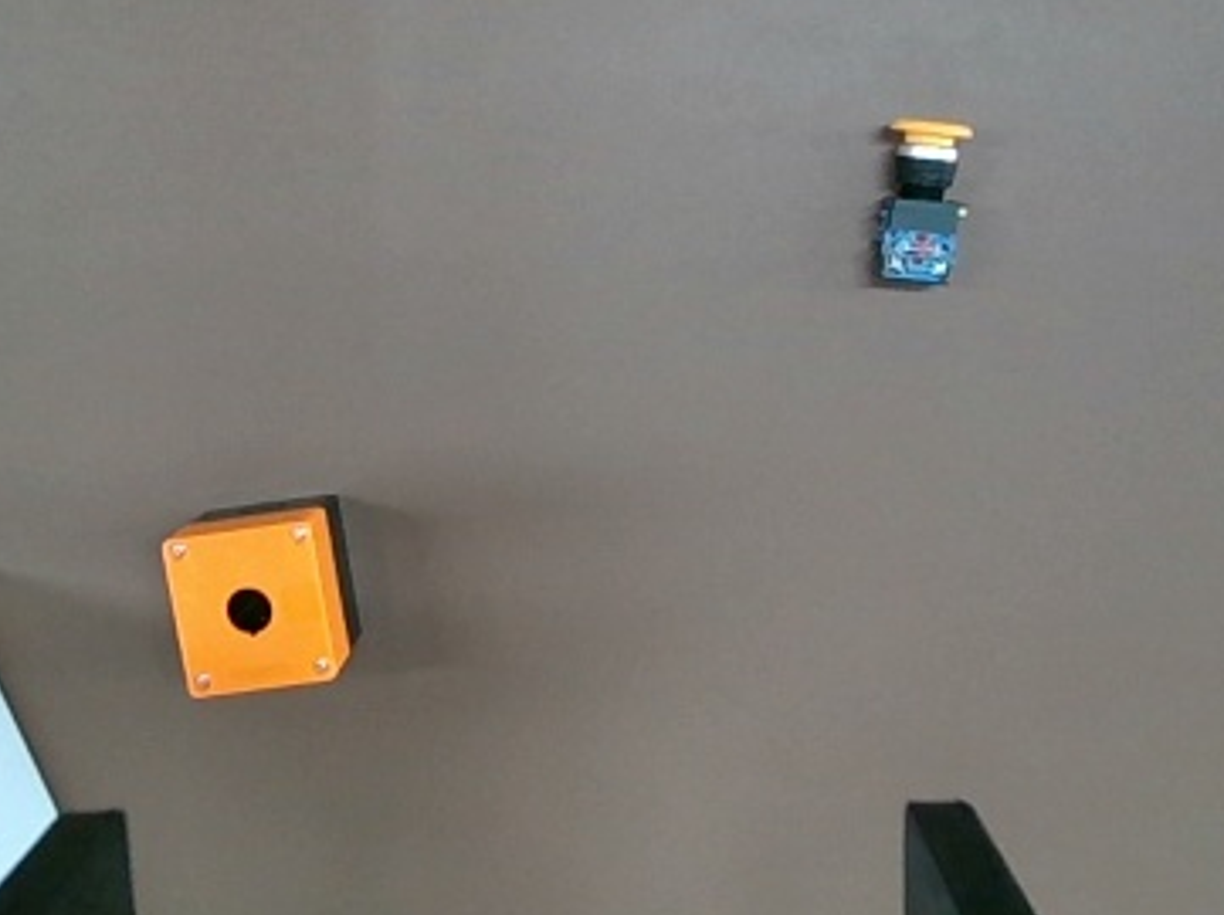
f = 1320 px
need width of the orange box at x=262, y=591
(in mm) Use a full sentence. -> The physical width of the orange box at x=262, y=591 comes out to 81 millimeters.
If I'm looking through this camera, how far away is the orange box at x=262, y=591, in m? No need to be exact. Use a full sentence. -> From the viewpoint of this photo, the orange box at x=262, y=591 is 0.61 meters away.
